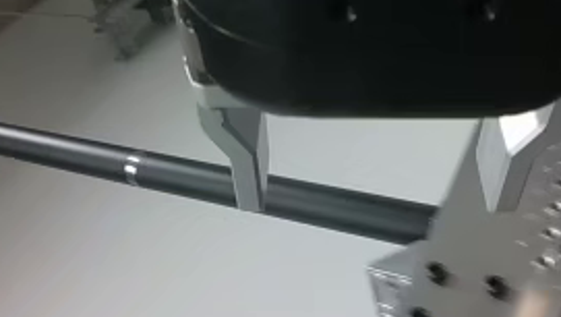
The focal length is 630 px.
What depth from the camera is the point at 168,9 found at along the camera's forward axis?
219.7 cm

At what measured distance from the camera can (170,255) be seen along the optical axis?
143.5cm

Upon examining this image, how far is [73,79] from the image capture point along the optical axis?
6.826 ft

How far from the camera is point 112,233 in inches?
60.42

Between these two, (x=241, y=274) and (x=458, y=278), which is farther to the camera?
(x=241, y=274)

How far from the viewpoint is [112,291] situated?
1.401 metres

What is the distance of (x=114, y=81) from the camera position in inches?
79.17

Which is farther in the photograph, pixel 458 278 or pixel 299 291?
pixel 299 291

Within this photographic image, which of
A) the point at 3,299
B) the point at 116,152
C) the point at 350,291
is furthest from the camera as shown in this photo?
the point at 3,299

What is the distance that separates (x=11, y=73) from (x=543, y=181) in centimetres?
216.0

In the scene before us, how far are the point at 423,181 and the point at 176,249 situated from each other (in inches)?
22.65

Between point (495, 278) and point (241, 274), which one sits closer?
point (495, 278)

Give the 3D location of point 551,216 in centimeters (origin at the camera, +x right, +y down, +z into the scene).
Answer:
(15.0, 3.2, 33.9)

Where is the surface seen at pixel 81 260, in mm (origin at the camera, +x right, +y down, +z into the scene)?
(-456, 234, 1493)

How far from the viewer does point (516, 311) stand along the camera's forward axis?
30.0cm

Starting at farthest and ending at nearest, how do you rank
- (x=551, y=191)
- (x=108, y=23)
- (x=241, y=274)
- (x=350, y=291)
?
(x=108, y=23)
(x=241, y=274)
(x=350, y=291)
(x=551, y=191)

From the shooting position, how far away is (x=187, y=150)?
166.3cm

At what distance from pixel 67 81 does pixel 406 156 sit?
3.900 ft

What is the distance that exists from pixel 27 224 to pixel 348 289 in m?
0.864

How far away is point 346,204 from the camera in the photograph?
422 millimetres

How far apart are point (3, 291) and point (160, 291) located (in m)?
0.388

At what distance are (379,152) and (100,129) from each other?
32.55 inches

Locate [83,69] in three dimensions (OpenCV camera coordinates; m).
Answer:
(-0.642, -0.292, 2.120)
